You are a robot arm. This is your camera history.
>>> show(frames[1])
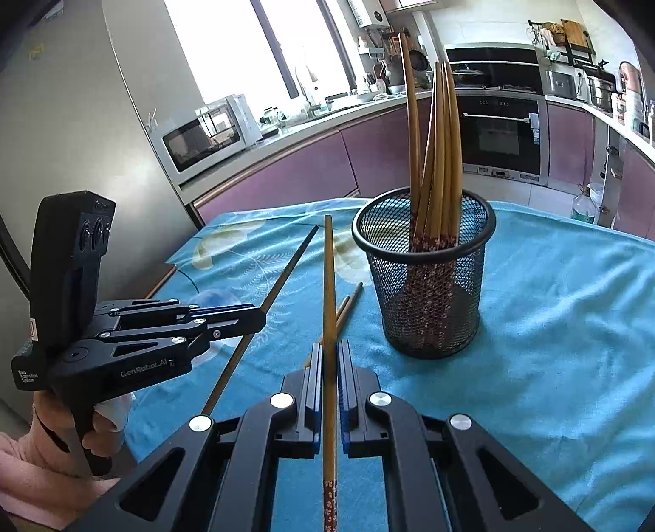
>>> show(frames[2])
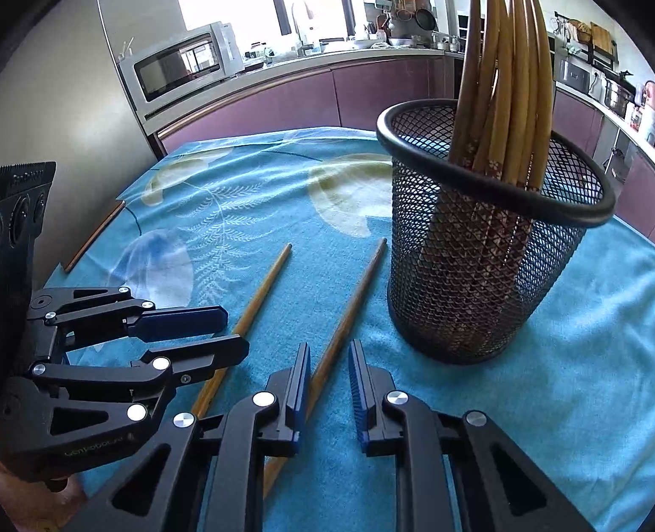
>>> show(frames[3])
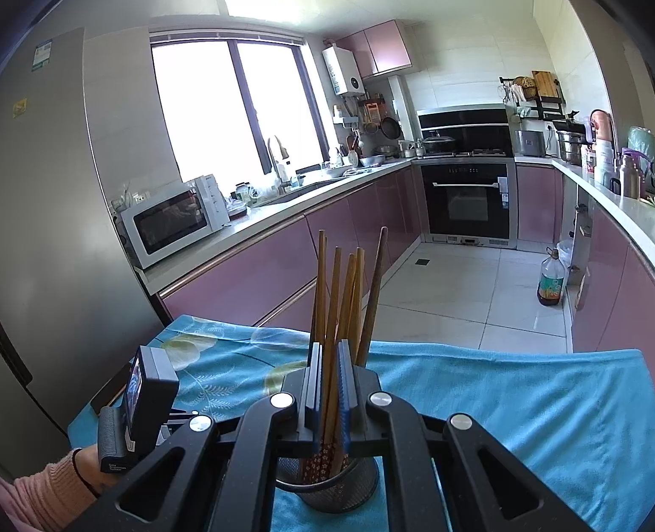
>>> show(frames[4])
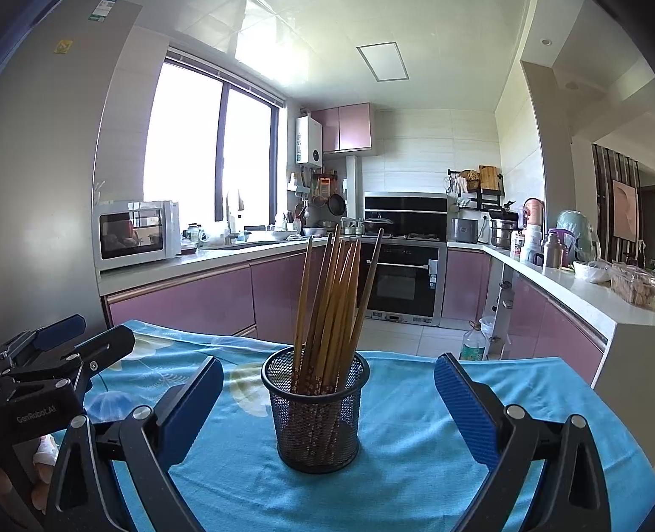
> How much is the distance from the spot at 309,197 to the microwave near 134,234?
The distance is about 2131 mm.
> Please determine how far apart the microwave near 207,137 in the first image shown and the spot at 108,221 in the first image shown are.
Looks like 916 mm.
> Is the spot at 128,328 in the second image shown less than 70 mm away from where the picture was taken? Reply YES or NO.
NO
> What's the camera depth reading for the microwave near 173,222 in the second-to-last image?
Approximately 895 mm.
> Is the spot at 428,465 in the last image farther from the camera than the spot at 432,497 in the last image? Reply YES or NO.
YES
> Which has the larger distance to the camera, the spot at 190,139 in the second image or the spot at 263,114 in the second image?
The farther one is the spot at 263,114 in the second image.
